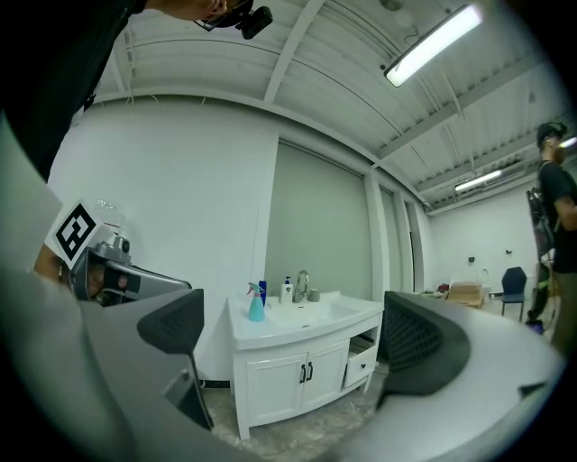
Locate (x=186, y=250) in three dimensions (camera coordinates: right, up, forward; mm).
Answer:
(-687, -139, 801)

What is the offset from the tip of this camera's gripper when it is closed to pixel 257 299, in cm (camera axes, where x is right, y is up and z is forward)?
(-14.8, -31.1, 55.7)

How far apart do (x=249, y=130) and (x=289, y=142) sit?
1.957ft

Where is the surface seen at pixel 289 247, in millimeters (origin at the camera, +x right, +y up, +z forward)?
(28, -172, 1309)

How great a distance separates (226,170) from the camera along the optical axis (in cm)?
105.0

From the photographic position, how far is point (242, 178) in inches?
43.12

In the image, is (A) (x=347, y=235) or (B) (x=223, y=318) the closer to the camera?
(B) (x=223, y=318)

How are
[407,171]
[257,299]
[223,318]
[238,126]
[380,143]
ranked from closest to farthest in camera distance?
[257,299] → [223,318] → [238,126] → [380,143] → [407,171]

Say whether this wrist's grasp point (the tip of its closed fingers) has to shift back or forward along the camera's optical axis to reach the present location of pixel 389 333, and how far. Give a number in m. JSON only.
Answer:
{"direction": "back", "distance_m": 0.031}

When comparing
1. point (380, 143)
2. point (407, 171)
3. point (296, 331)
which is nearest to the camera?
point (296, 331)

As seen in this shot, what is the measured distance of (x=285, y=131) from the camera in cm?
147.4

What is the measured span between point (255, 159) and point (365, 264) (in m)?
1.894

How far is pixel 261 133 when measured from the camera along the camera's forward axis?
1.304 m

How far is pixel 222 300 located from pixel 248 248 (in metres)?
0.412

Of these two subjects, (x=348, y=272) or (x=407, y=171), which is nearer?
(x=348, y=272)

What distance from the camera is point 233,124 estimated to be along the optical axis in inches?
46.93

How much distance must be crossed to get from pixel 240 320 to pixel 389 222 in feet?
9.504

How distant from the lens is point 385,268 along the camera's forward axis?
1650mm

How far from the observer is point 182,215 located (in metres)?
0.838

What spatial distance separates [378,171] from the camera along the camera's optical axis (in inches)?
86.71

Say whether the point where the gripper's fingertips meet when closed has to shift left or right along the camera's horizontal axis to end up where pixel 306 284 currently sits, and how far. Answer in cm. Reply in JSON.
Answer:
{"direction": "right", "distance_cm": 16.5}

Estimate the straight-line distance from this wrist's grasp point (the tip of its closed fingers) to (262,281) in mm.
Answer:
856

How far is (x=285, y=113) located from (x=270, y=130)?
0.297 meters

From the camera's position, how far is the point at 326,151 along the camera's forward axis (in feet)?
5.769

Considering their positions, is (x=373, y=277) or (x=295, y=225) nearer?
(x=295, y=225)

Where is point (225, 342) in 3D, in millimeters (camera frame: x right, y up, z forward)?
(-424, -781, 739)

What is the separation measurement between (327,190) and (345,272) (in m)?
1.073
